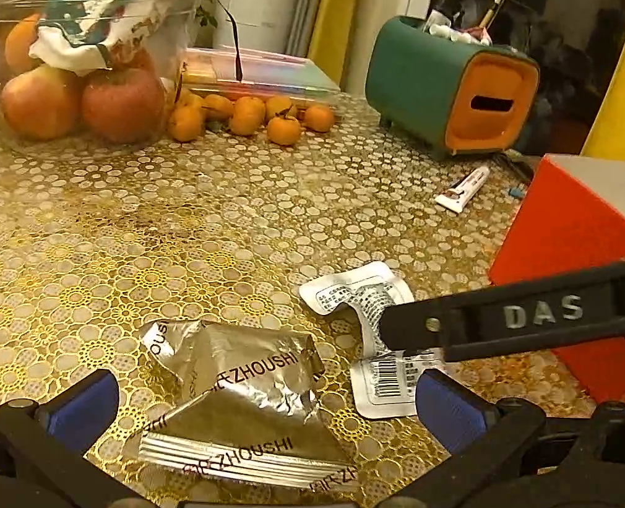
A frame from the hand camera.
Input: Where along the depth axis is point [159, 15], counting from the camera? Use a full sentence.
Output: Point [159, 15] lies at roughly 378 mm from the camera.
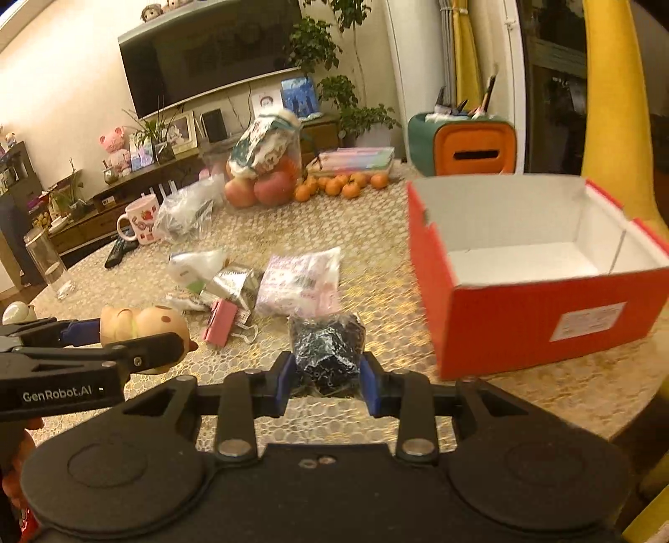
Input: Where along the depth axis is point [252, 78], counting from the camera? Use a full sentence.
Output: Point [252, 78] lies at roughly 1595 mm from the camera.
